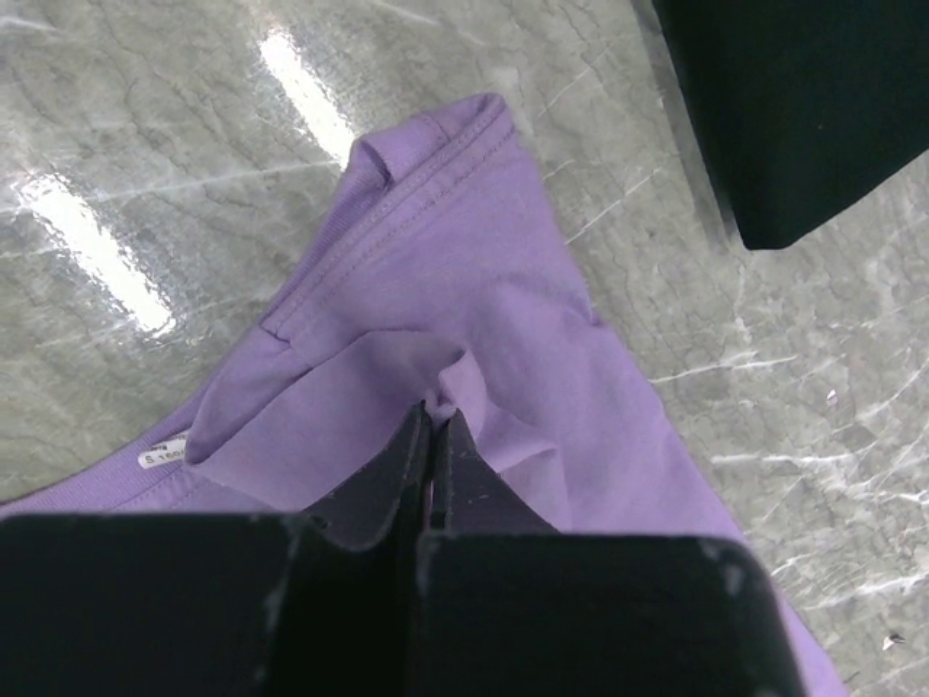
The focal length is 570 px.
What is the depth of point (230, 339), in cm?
17.7
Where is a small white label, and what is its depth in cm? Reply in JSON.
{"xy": [169, 450], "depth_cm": 17.8}
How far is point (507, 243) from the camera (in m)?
0.177
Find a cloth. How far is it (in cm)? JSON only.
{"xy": [437, 291], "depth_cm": 17.7}
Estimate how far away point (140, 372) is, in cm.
17.3
